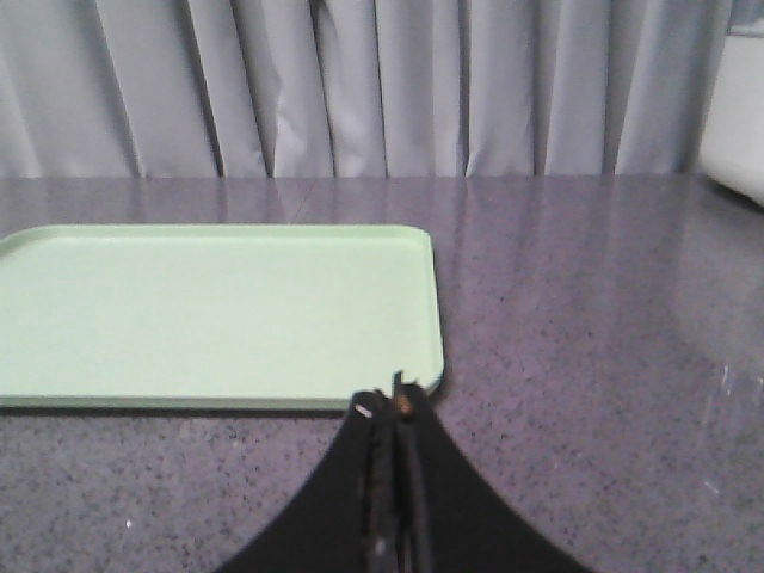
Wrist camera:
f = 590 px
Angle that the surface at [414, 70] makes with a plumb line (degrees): 3
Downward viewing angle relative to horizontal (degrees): 25
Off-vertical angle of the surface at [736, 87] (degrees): 1
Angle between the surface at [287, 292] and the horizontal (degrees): 1
